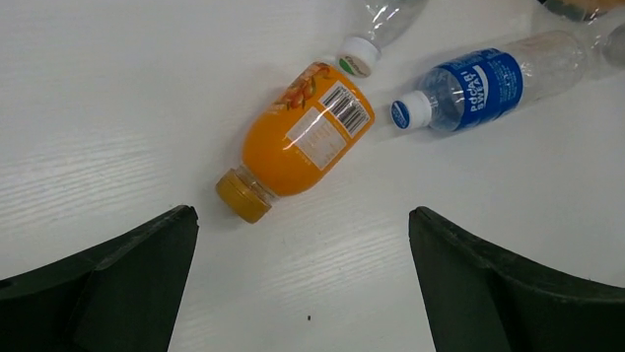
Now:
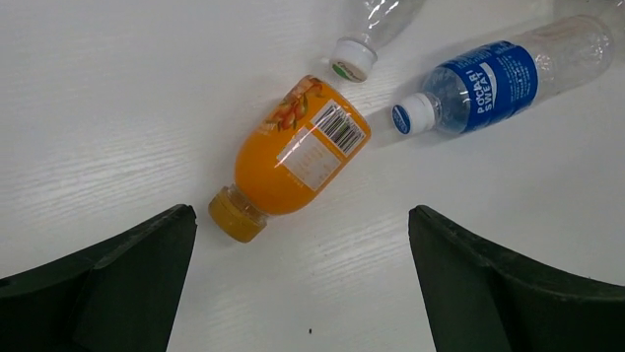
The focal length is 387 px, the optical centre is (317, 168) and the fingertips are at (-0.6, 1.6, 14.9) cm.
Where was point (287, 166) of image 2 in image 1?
[296, 143]
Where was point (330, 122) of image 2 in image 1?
[337, 102]
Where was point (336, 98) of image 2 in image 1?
[343, 80]
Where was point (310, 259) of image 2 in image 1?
[310, 246]
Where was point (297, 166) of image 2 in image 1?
[306, 144]
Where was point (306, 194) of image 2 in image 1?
[312, 173]
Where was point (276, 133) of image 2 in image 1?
[285, 112]
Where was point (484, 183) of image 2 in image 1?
[472, 182]
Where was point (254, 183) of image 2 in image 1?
[263, 162]
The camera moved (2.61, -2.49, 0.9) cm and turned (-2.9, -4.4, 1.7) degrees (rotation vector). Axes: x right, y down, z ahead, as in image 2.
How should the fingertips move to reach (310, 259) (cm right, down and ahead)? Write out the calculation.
Same point in image 1: (310, 246)
Lens distortion: small
With the camera's turn undone = (310, 246) rotated by (2.9, 4.4, -1.7) degrees = (342, 226)
Disparity in y = 226 - 259 = -33 px
Pixels from centre = 226 - 168 = 58 px
Depth = (focal length · move down - pixels from centre · move ahead) / disparity = (387 · (-2.49) - 58 · 0.9) / (-33) = (-963.63 - 52.2) / (-33) = -1015.83 / (-33) = 30.8 cm
Right of the camera = (x - centre x) · depth / focal length = (310 - 317) · 30.8 / 387 = -0.6 cm
Down from the camera = (y - centre y) · depth / focal length = (259 - 168) · 30.8 / 387 = 7.2 cm
Offset = (right, down, depth) - fingertips = (-0.6, 7.2, 30.8) - (-0.6, 1.6, 14.9) = (0.0, 5.6, 15.9) cm
Between the fingers? no
